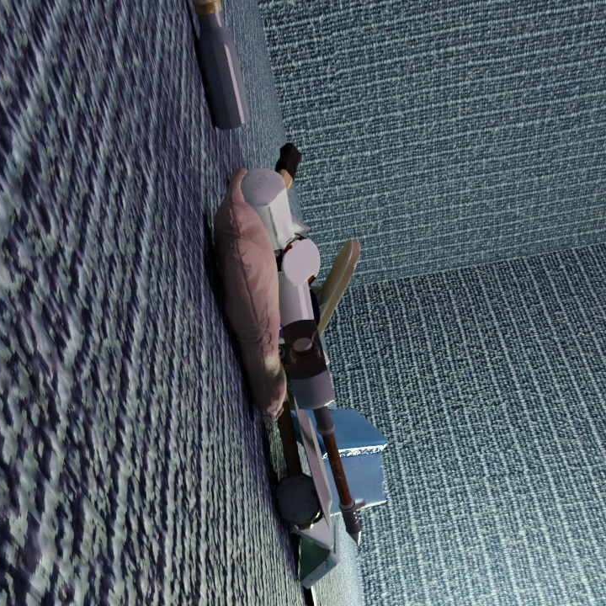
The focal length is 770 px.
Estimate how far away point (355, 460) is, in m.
1.18
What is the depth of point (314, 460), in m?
1.01
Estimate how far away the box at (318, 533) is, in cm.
114.1
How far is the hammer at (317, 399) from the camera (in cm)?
96.9
